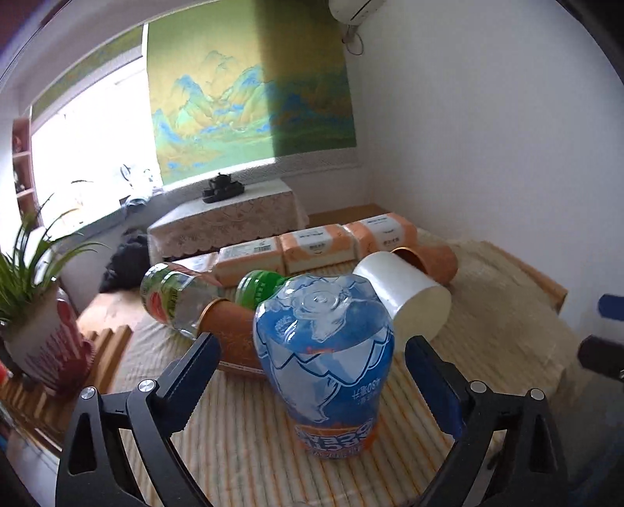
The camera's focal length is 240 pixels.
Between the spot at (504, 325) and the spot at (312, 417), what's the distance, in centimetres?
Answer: 23.9 cm
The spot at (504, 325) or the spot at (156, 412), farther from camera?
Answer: the spot at (504, 325)
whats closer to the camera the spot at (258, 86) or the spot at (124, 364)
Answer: the spot at (124, 364)
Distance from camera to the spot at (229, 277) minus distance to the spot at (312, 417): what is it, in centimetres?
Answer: 26.0 cm
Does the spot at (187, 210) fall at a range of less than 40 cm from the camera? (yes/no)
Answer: no
